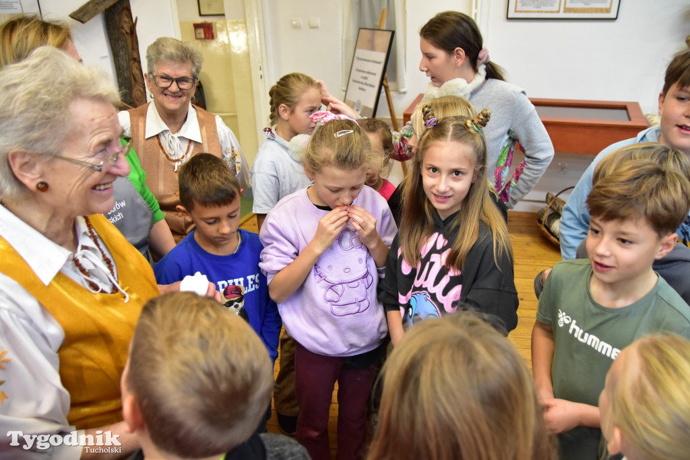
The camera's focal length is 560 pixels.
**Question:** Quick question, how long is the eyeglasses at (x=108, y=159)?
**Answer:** Roughly 15cm.

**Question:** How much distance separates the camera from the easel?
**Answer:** 327cm.

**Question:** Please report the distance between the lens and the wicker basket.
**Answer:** Depth: 296cm.

